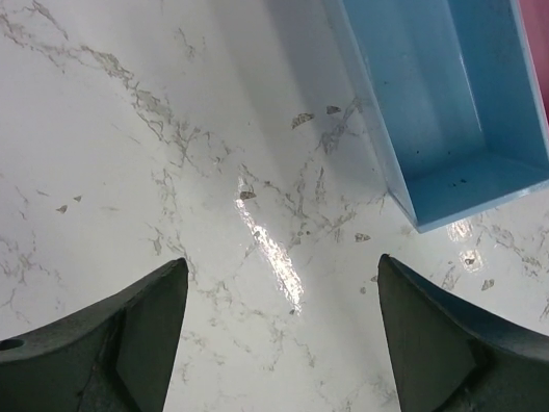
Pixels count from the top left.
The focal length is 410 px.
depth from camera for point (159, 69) approx. 25.8 centimetres
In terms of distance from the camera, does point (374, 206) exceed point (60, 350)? yes
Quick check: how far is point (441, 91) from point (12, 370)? approx. 26.7 centimetres
